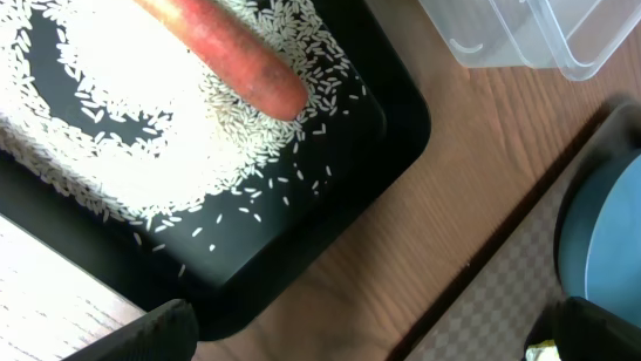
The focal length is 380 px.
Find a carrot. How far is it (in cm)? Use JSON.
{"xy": [245, 62], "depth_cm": 18.9}
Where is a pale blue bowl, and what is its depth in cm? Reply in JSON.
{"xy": [629, 220], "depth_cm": 43.1}
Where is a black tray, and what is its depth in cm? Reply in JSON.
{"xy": [229, 287], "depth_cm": 23.1}
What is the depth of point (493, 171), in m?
0.33
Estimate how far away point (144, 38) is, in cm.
18.9
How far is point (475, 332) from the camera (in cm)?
34.8
